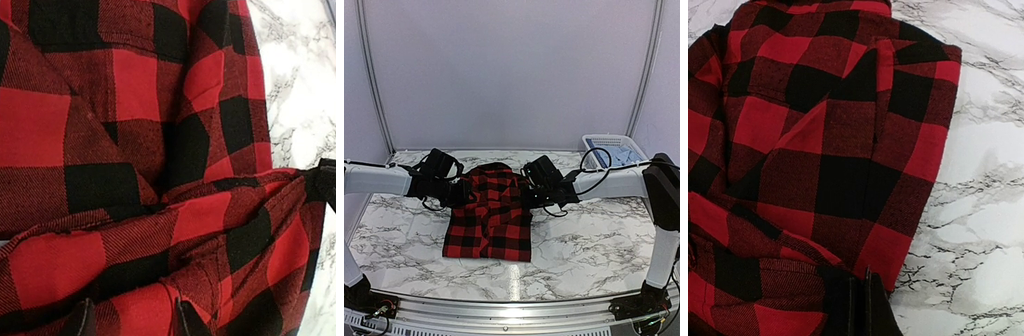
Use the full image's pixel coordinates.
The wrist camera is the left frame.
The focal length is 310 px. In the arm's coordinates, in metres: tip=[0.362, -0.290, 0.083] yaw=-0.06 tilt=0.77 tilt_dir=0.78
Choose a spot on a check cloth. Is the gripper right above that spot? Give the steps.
Check cloth: pixel (135, 239)
Where the gripper would land: (87, 286)
Error right in the image: about 0.023 m
Error up in the image: about 0.019 m
Image right, in the arm's axes = (cos(yaw), sin(yaw)) = (cos(-0.06), sin(-0.06)) = (0.998, -0.060)
Image up, in the arm's axes = (-sin(yaw), cos(yaw)) = (0.060, 0.998)
Move = error right * image right + error up * image up = 0.023 * (0.998, -0.060) + 0.019 * (0.060, 0.998) = (0.024, 0.018) m
New position = tip + move = (0.362, -0.290) + (0.024, 0.018) = (0.386, -0.272) m
Length of the move = sqrt(0.024^2 + 0.018^2) = 0.030 m
Lined up (within 0.02 m)? 0.030 >= 0.02, so no
